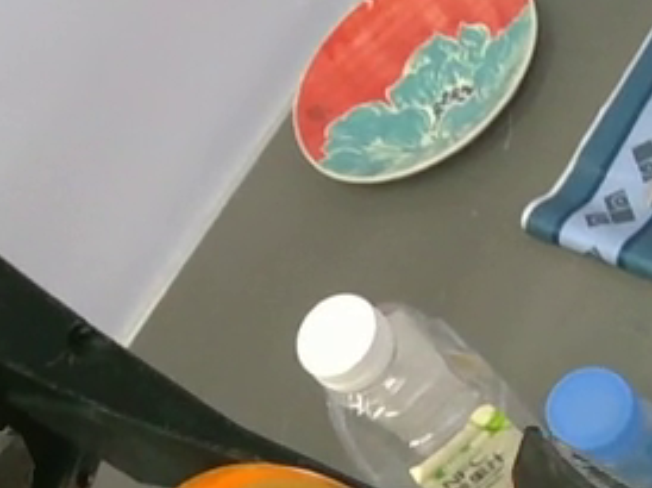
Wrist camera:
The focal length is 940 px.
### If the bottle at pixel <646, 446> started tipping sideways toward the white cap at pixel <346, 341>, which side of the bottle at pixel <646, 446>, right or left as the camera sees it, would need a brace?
left

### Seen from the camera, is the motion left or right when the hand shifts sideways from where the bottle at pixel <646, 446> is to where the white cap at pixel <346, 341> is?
left

